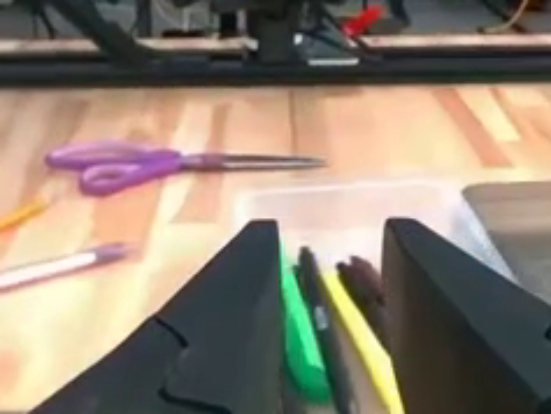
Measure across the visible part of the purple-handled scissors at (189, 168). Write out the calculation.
Real size ~ 19.8 cm
Endpoints: (54, 168), (305, 168)
Apparent size = 305 - 54 = 251 px
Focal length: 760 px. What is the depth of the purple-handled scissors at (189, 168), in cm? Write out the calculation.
Distance = focal length * real size / apparent size = 760 * 19.8 / 251 = 60.0 cm
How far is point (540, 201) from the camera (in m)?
0.49
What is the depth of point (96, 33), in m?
0.79
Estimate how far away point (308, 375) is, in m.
0.34
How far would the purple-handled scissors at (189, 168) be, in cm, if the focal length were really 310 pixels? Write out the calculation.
Distance = focal length * real size / apparent size = 310 * 19.8 / 251 = 24.5 cm
